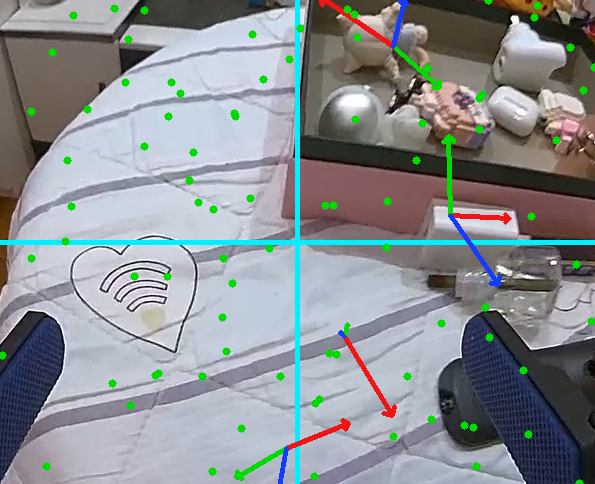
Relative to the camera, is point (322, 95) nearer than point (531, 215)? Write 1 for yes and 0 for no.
0
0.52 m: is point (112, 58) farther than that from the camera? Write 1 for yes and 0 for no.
1
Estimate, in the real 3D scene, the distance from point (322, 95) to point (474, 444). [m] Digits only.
0.255
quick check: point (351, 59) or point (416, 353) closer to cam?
point (416, 353)
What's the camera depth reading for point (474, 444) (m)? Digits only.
0.200
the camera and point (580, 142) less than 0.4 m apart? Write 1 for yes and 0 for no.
1
